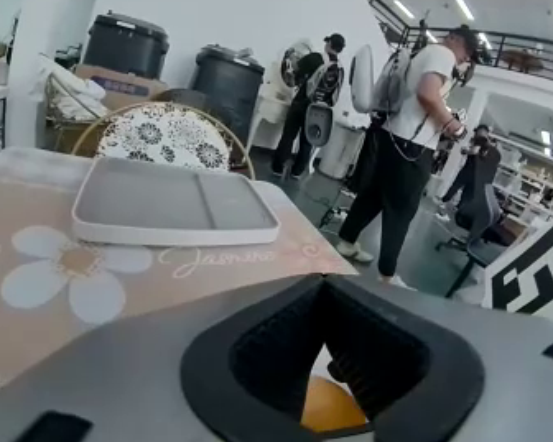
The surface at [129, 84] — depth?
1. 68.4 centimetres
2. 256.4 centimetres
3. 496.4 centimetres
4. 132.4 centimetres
4. 132.4 centimetres
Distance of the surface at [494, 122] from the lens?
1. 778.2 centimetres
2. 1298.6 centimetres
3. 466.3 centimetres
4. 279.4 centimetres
3. 466.3 centimetres
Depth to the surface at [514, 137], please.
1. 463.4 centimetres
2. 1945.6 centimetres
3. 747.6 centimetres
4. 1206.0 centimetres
1. 463.4 centimetres
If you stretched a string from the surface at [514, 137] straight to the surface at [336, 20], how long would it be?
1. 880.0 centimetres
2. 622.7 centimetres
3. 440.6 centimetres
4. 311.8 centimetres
2. 622.7 centimetres
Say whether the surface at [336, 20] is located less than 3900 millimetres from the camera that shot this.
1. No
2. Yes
2. Yes
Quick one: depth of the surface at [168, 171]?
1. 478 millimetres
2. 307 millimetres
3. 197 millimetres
1. 478 millimetres
